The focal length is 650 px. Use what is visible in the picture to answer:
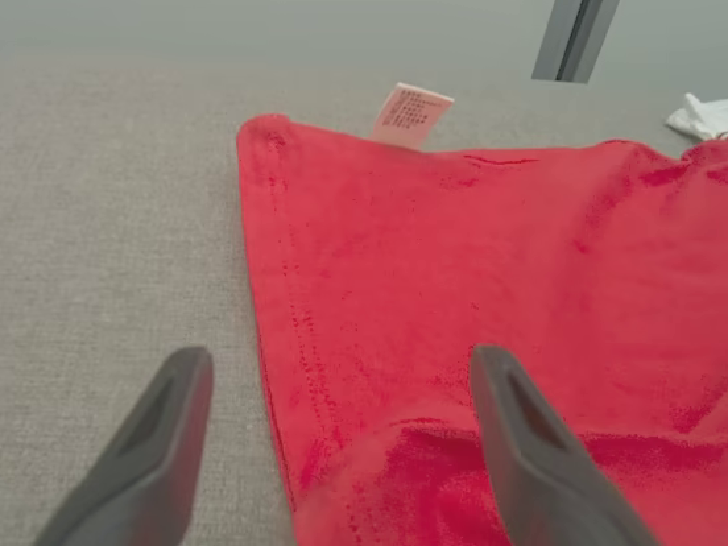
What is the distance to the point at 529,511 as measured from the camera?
0.079m

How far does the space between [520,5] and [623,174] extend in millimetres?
458

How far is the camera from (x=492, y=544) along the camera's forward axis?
148mm

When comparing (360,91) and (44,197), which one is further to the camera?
(360,91)

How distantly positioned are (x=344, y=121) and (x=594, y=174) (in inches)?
5.08

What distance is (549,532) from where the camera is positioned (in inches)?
2.92

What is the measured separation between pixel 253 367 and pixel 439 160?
0.141m

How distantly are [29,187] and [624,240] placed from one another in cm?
24.8

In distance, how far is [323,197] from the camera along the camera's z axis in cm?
26.0

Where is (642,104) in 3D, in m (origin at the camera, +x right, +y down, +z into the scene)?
(0.173, -0.104, 0.407)

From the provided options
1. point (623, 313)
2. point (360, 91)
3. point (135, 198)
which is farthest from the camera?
point (360, 91)

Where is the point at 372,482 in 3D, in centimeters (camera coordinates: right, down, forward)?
(0.2, 4.8, 14.5)

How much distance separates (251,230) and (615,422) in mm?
141

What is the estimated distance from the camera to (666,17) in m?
0.710

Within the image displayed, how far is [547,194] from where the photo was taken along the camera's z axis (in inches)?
11.11

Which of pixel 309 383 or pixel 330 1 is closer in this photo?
pixel 309 383

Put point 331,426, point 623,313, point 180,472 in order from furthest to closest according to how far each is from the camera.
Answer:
point 623,313
point 331,426
point 180,472

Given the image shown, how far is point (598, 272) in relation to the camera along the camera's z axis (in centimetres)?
25.2

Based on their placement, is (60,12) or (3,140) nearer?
(3,140)

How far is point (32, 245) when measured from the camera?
0.784ft

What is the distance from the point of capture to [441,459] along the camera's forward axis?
0.493 feet

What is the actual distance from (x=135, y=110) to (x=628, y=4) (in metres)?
0.575

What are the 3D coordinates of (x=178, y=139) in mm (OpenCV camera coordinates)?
(-89, -64, 313)
